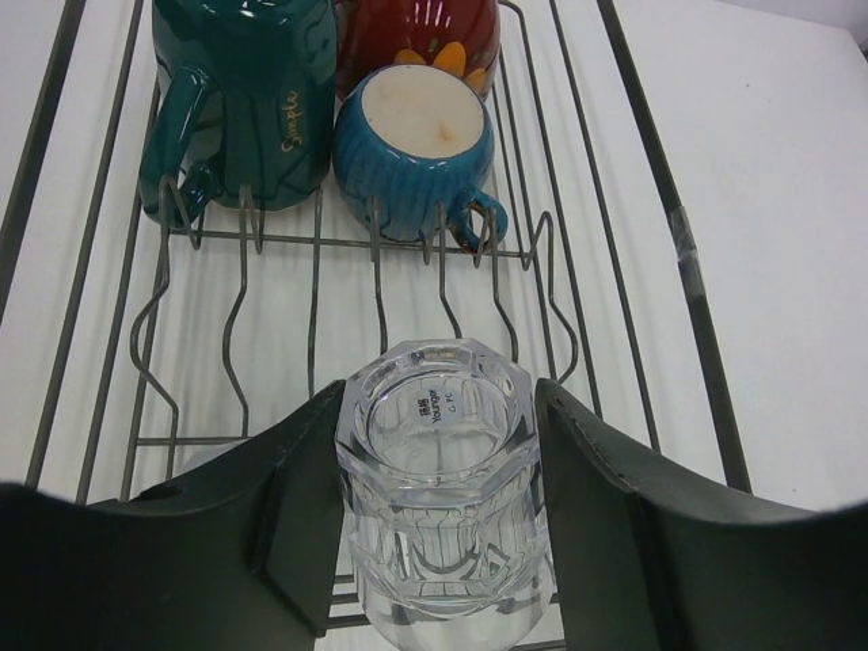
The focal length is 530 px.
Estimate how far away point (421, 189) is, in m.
0.251
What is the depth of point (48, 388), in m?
0.241
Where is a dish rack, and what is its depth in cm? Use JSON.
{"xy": [537, 251], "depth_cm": 35.4}
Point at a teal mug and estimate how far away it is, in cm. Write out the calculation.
Position in the image: (246, 118)
Opposite edges: (161, 106), (332, 113)
Size in the image = √((332 - 161)² + (113 - 106)²) = 171 px
Actual size ≈ 7.3 cm
Distance = focal length × actual size / size in the image = 530 × 7.3 / 171 = 22.6 cm
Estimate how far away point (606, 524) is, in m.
0.081
